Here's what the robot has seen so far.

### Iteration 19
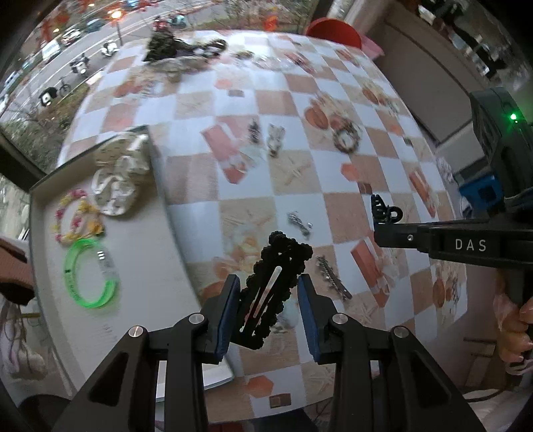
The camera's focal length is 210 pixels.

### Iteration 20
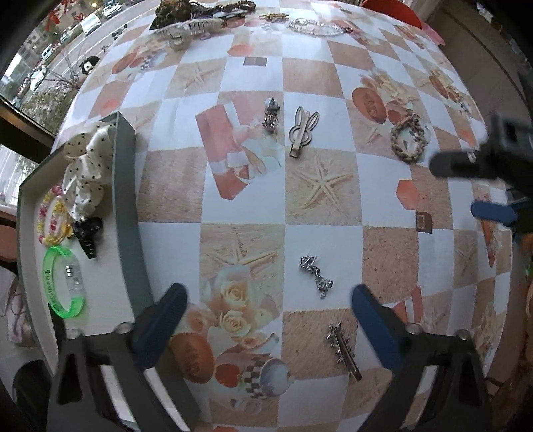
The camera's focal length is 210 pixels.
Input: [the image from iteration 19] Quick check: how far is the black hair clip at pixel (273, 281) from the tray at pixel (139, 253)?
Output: 15.2 cm.
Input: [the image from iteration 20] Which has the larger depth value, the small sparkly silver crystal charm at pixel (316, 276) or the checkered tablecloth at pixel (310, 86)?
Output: The checkered tablecloth.
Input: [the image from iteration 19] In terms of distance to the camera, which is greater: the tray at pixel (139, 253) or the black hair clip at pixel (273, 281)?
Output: The tray.
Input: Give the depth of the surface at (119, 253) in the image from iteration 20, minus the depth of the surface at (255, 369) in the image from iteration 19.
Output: -7.2 cm.
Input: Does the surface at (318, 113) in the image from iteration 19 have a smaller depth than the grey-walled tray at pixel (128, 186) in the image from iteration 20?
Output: No.
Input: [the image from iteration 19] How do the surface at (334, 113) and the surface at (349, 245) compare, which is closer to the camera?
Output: The surface at (349, 245).
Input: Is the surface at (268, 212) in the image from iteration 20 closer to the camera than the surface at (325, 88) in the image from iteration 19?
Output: Yes.
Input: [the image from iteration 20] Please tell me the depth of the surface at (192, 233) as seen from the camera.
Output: 15.2 cm.
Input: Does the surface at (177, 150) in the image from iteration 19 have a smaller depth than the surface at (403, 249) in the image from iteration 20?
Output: No.
